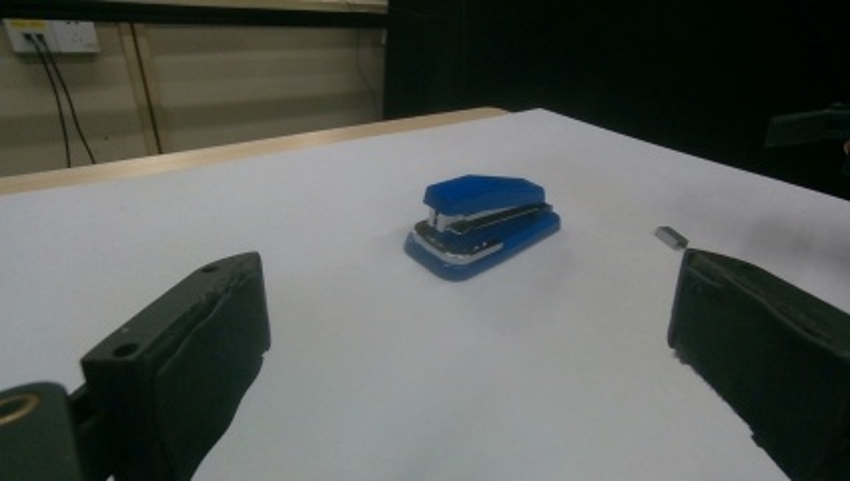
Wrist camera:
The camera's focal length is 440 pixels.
A gripper closing on the stapler needs an opening of about 0.065 metres.
The estimated depth of the stapler from the camera is 0.317 metres.
